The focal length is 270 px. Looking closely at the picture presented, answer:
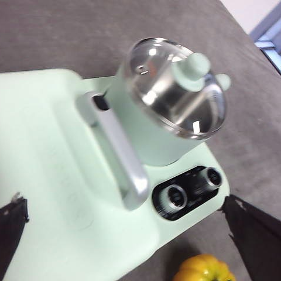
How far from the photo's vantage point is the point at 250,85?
767 millimetres

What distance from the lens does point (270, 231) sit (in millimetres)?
89

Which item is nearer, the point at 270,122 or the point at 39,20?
the point at 39,20

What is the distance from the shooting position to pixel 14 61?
1.394 ft

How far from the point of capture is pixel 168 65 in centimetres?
34.2

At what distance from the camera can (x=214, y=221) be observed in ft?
1.507

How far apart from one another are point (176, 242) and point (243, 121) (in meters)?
0.376

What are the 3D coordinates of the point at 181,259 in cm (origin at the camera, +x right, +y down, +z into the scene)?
(5.9, 17.4, 39.4)

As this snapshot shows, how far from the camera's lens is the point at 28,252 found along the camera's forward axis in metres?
0.227

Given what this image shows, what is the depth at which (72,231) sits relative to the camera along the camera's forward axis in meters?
0.251

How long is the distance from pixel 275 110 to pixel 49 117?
0.662 m

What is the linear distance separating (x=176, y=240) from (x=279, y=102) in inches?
23.05

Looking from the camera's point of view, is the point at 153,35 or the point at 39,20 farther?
the point at 153,35

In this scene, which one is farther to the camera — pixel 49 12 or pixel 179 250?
pixel 49 12

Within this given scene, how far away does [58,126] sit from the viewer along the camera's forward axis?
301mm

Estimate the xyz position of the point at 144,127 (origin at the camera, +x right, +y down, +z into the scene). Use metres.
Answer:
(0.005, -0.015, 0.321)

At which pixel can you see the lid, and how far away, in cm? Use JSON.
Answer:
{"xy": [175, 87], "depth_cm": 32.6}
